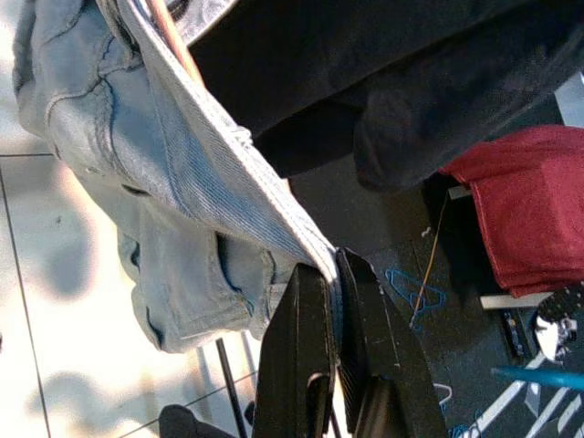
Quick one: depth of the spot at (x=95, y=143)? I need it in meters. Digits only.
0.145
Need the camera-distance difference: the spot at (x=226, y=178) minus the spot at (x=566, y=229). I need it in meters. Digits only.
-0.956
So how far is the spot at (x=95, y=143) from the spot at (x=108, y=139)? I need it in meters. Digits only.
0.010
